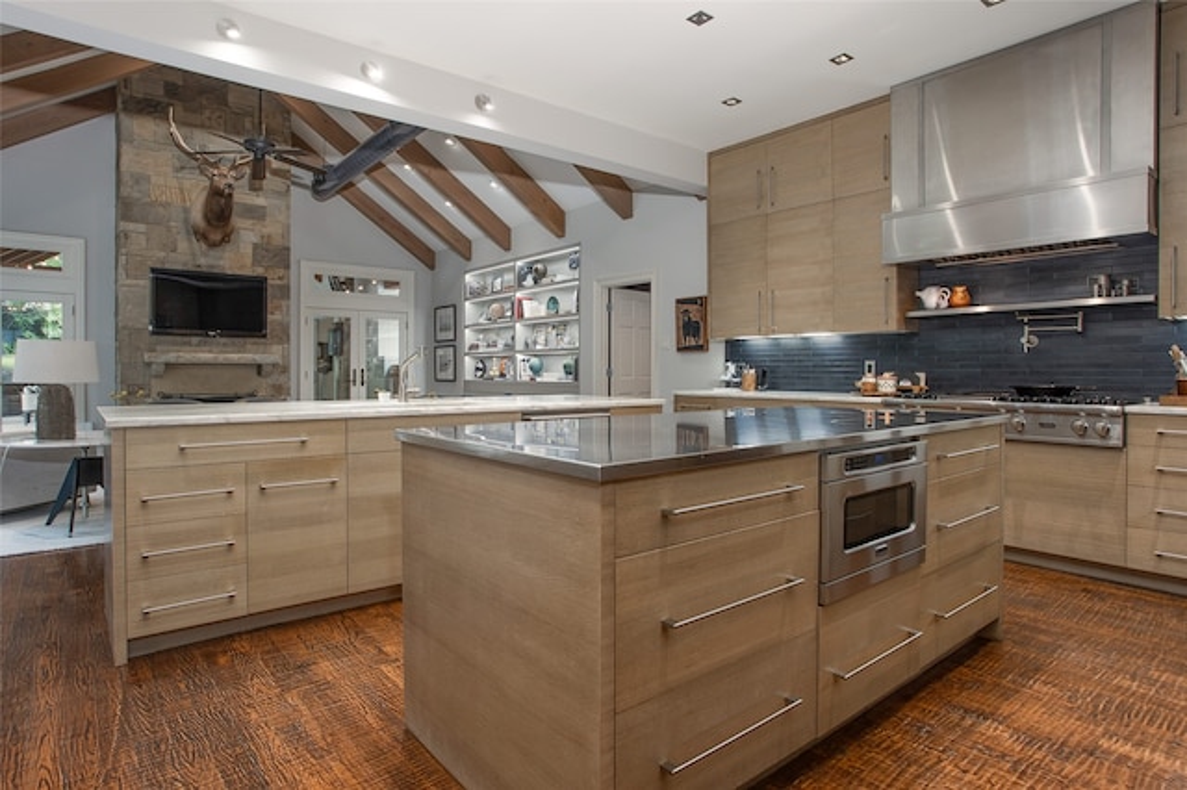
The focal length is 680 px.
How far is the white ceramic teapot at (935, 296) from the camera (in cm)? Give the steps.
Opposite edges: (915, 295), (950, 295)
Actual size ≈ 23.9 cm
Size in the image = 950 - 915 = 35 px
Depth = focal length * actual size / size in the image = 680 * 23.9 / 35 = 464.3 cm
